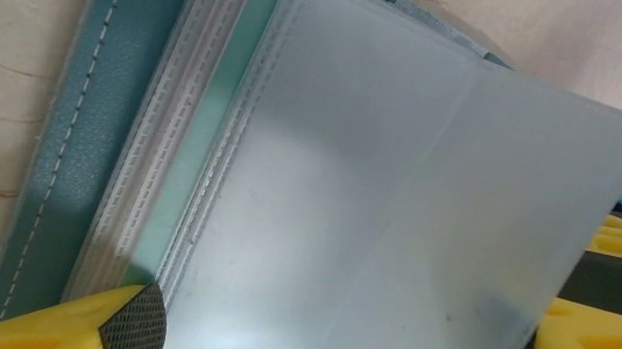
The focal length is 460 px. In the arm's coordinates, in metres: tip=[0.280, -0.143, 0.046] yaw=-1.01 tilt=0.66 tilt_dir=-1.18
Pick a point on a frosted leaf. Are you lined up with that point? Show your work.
Frosted leaf: pixel (450, 240)
Going straight down, the gripper lands at: (266, 252)
Error right in the image ≈ 0.027 m
Error up in the image ≈ 0.010 m
Image right, in the arm's axes = (cos(yaw), sin(yaw)) = (cos(-1.01), sin(-1.01)) = (0.532, -0.847)
Image up, in the arm's axes = (-sin(yaw), cos(yaw)) = (0.847, 0.532)
Move = error right · image right + error up · image up = 0.027 · (0.532, -0.847) + 0.010 · (0.847, 0.532) = (0.023, -0.018) m
New position = tip + move = (0.280, -0.143) + (0.023, -0.018) = (0.303, -0.161) m
Distance to move = √(0.023² + (-0.018)²) = 0.029 m
Lined up (within 0.02 m)? 0.029 ≥ 0.02, so no
